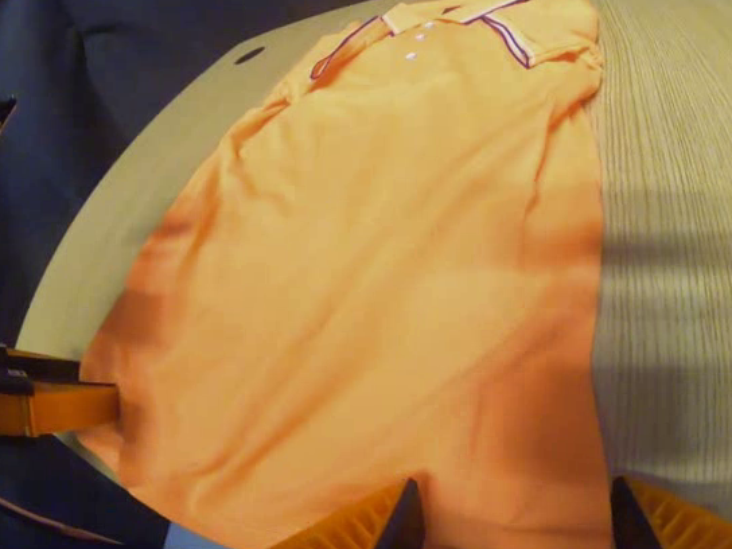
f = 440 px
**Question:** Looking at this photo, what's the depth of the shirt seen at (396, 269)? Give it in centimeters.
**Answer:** 19.5 centimeters.

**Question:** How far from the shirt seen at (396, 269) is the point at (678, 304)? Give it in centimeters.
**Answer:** 12.3 centimeters.

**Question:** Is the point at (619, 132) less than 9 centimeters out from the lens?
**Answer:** Nope.

